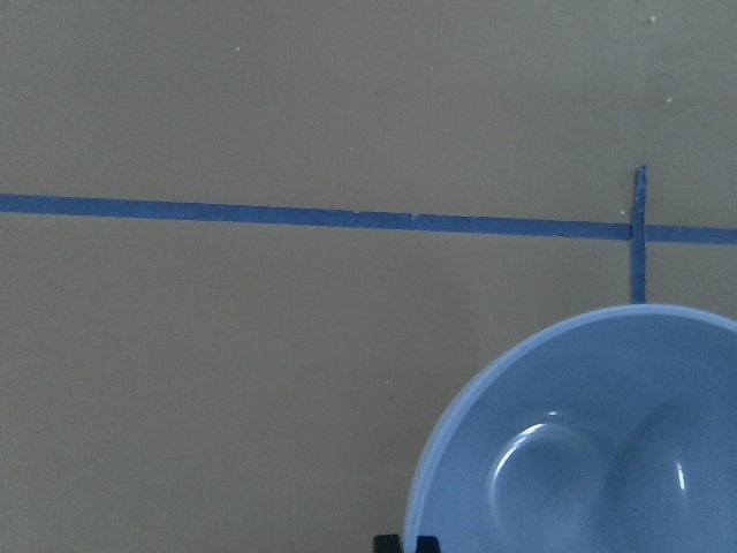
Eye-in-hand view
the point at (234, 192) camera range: 29.4 cm.
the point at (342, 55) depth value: 30.4 cm.
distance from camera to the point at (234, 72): 29.8 cm.
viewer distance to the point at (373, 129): 30.3 cm.
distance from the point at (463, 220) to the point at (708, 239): 14.9 cm.
